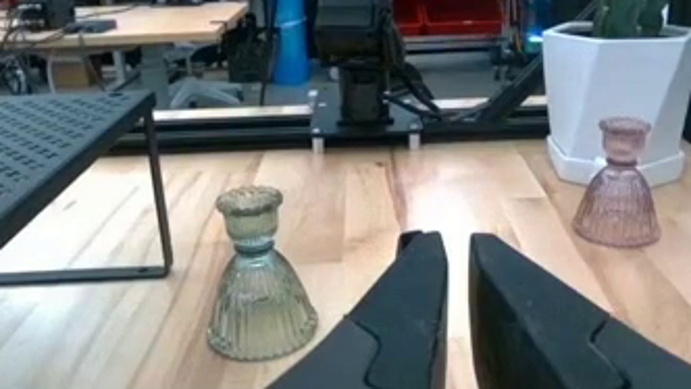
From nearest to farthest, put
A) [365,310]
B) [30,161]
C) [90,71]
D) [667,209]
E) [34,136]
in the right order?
[365,310] < [30,161] < [34,136] < [667,209] < [90,71]

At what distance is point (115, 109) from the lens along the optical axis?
428mm

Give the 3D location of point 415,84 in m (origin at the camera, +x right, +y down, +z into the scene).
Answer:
(0.083, -0.129, 0.779)

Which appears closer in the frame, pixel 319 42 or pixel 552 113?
pixel 552 113

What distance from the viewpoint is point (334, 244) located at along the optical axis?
546 millimetres

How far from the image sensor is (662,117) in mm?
585

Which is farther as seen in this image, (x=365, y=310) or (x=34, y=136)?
(x=34, y=136)

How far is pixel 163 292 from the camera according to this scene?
49.4 cm

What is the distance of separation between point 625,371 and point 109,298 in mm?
475

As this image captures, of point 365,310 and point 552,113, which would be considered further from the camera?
point 552,113

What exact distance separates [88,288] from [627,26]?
19.67 inches

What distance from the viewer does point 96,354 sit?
430mm

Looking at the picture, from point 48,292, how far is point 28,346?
67 millimetres

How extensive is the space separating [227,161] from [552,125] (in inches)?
13.71

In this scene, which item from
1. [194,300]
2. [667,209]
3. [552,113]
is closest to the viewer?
[194,300]

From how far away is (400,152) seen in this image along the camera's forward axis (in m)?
0.740

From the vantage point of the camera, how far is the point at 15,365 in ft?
1.401

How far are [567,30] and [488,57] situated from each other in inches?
167.38

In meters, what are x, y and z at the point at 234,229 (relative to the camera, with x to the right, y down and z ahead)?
(-0.064, 0.020, 0.403)

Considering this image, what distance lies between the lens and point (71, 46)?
6.918 feet

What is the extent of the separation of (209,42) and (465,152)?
1.548 meters

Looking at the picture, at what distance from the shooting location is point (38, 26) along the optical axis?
2.199m

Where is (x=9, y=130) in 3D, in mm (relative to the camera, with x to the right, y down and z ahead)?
(-190, -37, 395)
